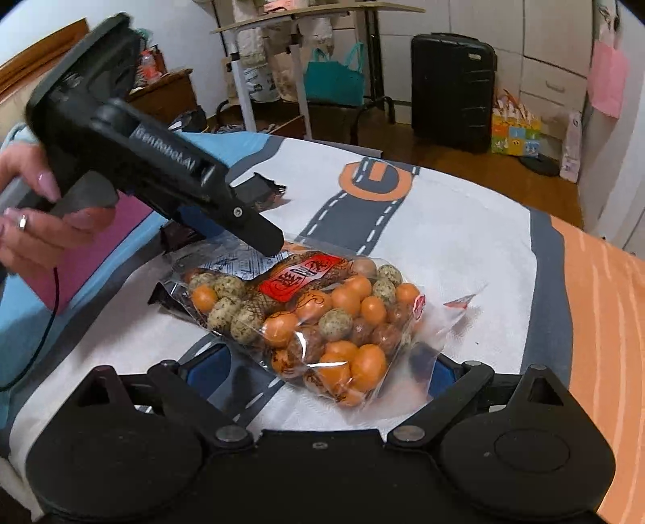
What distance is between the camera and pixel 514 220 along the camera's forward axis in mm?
227

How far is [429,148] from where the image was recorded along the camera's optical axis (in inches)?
48.40

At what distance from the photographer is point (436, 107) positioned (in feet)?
3.58

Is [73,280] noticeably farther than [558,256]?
Yes

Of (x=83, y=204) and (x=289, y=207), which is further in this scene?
(x=289, y=207)

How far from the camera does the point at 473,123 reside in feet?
3.46

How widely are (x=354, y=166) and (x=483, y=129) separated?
3.732 ft

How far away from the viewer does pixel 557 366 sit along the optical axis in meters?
0.13

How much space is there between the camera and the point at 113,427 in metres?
0.05

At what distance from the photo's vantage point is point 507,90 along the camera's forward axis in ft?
3.28

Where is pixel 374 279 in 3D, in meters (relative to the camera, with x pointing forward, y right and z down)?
(0.134, 0.024, 0.001)

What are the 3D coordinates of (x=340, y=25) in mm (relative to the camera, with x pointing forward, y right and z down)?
(1203, 112, -1375)

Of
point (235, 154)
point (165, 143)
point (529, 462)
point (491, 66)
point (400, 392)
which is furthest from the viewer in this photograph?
point (491, 66)

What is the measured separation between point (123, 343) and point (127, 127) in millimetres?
159

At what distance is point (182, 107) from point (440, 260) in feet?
4.60

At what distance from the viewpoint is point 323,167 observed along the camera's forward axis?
1.052 ft

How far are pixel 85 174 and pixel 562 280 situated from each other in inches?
12.74
